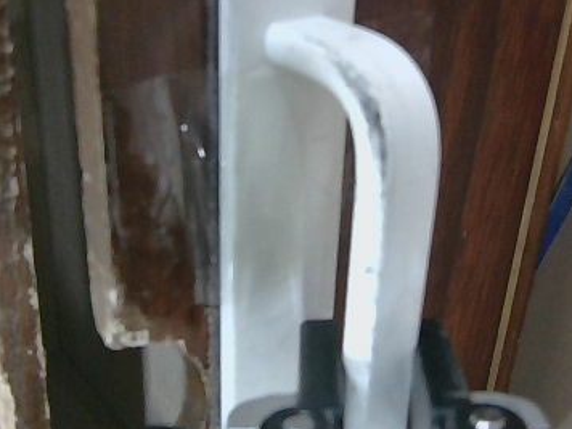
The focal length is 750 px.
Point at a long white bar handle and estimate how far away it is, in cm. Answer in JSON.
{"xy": [304, 71], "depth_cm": 12.2}
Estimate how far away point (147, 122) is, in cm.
12.5
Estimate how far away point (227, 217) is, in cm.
13.4
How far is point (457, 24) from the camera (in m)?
0.217
